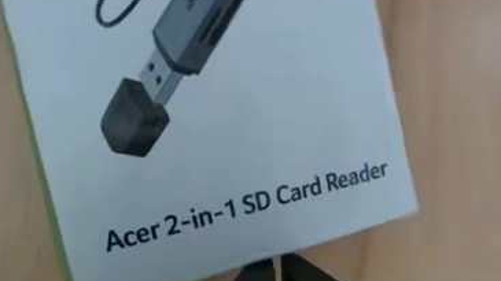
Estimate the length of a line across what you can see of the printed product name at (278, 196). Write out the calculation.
Real size ≈ 6.7 cm
Opposite edges: (107, 242), (385, 168)
Size in the image = √((385 - 107)² + (242 - 168)²) = 288 px
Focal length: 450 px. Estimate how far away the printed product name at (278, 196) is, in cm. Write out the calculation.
Depth = focal length × real size / size in the image = 450 × 6.7 / 288 = 10.5 cm
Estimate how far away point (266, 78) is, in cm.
10.1
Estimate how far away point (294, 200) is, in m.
0.102
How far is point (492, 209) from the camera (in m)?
0.140
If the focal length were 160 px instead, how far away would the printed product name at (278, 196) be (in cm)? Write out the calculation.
Depth = focal length × real size / size in the image = 160 × 6.7 / 288 = 3.7 cm
